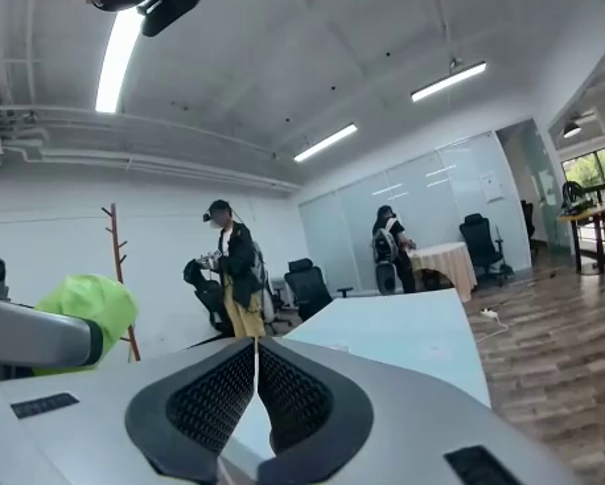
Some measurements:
Say whether the spot at pixel (423, 336) sits closer to the lens than the spot at pixel (326, 131) does.
yes
The spot at pixel (403, 109) farther than the spot at pixel (381, 246) by? [meters]
Depth-wise, the spot at pixel (403, 109) exceeds the spot at pixel (381, 246) by 0.75m.
The spot at pixel (215, 54) vs the spot at pixel (267, 156): is the first one nearer the camera?
yes
So how far away from us is the spot at pixel (433, 189) in this picture? [meters]
The depth of the spot at pixel (433, 189) is 3.12m.
Taking depth into account, what's the distance between the spot at pixel (381, 246) and the spot at pixel (433, 189)? [meters]
The straight-line distance between the spot at pixel (381, 246) and the spot at pixel (433, 189) is 1.71m.
Please determine how far apart the spot at pixel (267, 156) and the spot at pixel (403, 109) are. [meters]
Going straight from the spot at pixel (267, 156) to the spot at pixel (403, 109) covers 2.78m.
